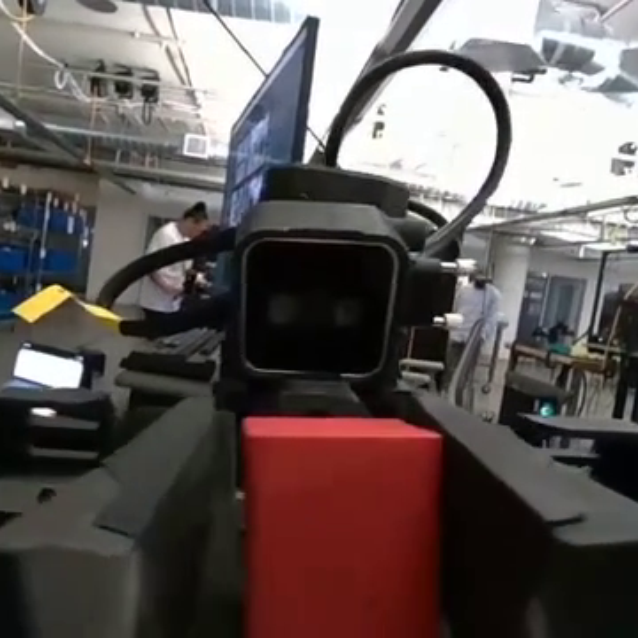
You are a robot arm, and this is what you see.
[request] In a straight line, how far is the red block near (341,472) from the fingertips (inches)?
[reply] roughly 1.0 in
